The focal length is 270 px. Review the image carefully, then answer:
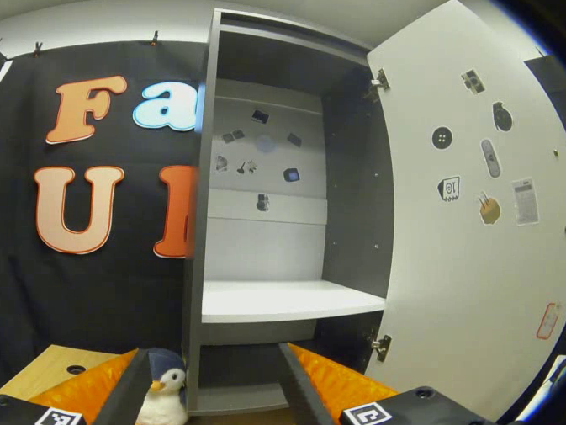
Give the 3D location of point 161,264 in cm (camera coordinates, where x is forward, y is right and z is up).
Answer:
(69.6, -34.1, -17.0)

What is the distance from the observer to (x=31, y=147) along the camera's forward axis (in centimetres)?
56.8

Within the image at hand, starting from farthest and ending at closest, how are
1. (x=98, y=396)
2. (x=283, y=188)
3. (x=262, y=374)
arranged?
(x=283, y=188) > (x=262, y=374) > (x=98, y=396)

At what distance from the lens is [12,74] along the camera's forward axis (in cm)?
50.6

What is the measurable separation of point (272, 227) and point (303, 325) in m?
0.30

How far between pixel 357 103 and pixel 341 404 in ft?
2.21

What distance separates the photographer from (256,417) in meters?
0.42

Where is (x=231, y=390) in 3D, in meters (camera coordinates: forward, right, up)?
(0.379, -0.067, -0.359)

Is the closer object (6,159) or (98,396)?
(98,396)

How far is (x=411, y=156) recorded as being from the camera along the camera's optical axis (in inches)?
17.30

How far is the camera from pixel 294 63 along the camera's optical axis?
22.14 inches

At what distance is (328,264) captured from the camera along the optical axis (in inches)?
27.10

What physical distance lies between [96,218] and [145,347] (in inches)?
19.23

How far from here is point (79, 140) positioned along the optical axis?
64.2cm

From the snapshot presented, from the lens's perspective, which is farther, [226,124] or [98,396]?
[226,124]

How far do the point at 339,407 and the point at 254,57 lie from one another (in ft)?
2.22

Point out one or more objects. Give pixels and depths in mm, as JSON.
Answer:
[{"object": "grey cabinet", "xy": [277, 260], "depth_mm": 675}, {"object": "plush penguin", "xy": [166, 403], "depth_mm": 336}]

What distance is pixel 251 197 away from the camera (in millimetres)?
661
